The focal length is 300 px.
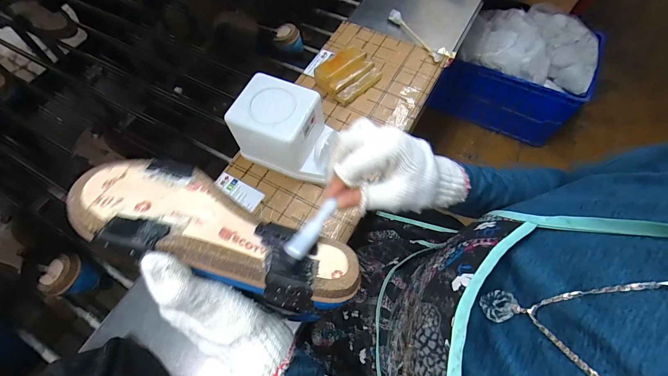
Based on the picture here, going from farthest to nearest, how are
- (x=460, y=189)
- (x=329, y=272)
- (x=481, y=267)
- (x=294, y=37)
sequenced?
(x=294, y=37)
(x=460, y=189)
(x=329, y=272)
(x=481, y=267)

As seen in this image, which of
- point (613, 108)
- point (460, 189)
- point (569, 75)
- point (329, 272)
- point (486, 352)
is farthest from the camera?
point (613, 108)

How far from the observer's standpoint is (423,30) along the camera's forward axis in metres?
0.65

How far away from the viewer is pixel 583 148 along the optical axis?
141.5 cm

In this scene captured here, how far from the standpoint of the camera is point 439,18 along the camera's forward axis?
2.131 ft

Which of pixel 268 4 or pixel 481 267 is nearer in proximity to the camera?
pixel 481 267

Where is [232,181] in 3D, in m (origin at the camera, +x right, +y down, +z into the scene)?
(-0.165, -0.011, 0.488)

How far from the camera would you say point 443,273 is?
0.22 meters

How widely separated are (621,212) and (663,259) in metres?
0.04

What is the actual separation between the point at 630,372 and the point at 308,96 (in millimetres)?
397

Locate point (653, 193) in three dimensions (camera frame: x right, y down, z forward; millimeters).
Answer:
(195, 3, 184)

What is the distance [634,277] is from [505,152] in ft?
4.80

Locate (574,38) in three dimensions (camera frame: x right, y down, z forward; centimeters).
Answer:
(97.3, -60.6, 122.2)

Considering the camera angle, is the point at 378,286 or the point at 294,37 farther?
the point at 294,37

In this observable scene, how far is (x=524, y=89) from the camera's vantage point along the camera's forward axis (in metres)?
1.23

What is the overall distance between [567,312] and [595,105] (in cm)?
183.3

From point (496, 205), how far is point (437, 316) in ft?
0.61

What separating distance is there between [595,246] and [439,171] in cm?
13.7

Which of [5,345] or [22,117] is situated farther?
[22,117]

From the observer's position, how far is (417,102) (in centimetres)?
55.0

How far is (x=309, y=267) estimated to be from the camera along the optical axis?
23.7cm

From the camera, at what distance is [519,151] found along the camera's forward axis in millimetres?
1428

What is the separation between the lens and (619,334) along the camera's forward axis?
134 mm
